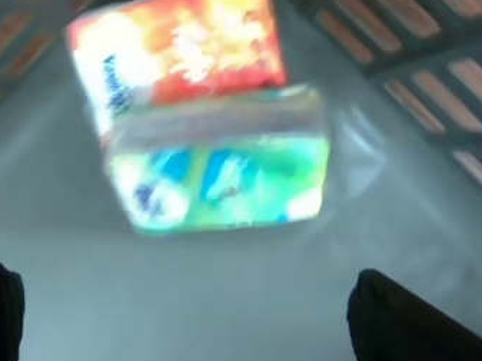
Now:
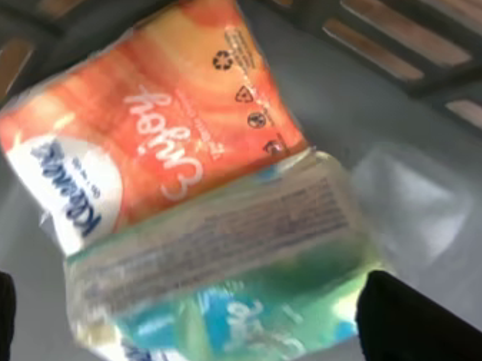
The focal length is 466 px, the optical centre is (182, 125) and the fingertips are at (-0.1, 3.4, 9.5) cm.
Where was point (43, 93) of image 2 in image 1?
[114, 13]
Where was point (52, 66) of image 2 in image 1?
out of view
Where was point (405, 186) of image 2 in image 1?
[346, 141]
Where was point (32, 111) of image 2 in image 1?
[101, 24]
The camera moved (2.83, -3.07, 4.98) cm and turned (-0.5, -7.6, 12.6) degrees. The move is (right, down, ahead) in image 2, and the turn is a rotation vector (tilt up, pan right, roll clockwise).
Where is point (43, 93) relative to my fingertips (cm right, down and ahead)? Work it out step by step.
Same point in image 1: (114, 13)
Lens distortion: small
With the camera's turn undone = (114, 13) rotated by (0.5, 7.6, -12.6) degrees = (153, 21)
Disparity in x = 153 - 43 = 110 px
Pixels from centre = 153 - 182 = -29 px
Depth = (focal length × move right - pixels from centre × move ahead) / disparity = (466 × 2.83 - (-29) × 4.98) / 110 = (1318.78 - (-144.42)) / 110 = 1463.2 / 110 = 13.3 cm
Right of the camera = (x - centre x) × depth / focal length = (43 - 182) × 13.3 / 466 = -4.0 cm
Down from the camera = (y - centre y) × depth / focal length = (93 - 125) × 13.3 / 466 = -0.9 cm
From the fingertips = (right, down, depth) - fingertips = (-4.0, -0.9, 13.3) - (-0.1, 3.4, 9.5) = (-3.9, -4.3, 3.8) cm
If I closed now, would that point be between the fingertips? no
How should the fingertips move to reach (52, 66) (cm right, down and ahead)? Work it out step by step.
Same point in image 1: out of view, so can't triangulate
Estimated depth ≈ 14.8 cm
Right of the camera = (x - centre x) × depth / focal length = (52 - 182) × 14.8 / 466 = -4.1 cm
Down from the camera = (y - centre y) × depth / focal length = (66 - 125) × 14.8 / 466 = -1.9 cm
From the fingertips = (right, down, depth) - fingertips = (-4.1, -1.9, 14.8) - (-0.1, 3.4, 9.5) = (-4.0, -5.3, 5.3) cm
If I closed now, would that point be between the fingertips? no
